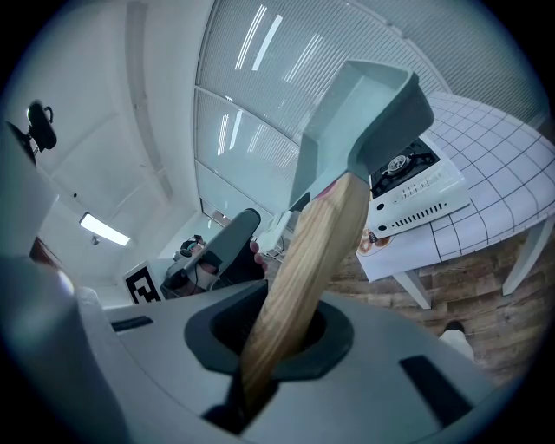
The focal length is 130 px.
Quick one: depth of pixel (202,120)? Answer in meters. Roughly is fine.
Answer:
Around 1.2 meters
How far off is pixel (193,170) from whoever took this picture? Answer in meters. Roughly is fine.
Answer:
Around 2.0 meters
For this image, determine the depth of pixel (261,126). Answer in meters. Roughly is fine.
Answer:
Around 1.0 meters
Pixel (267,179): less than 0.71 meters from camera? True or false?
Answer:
False
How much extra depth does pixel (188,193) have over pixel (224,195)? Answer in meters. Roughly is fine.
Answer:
Around 0.6 meters
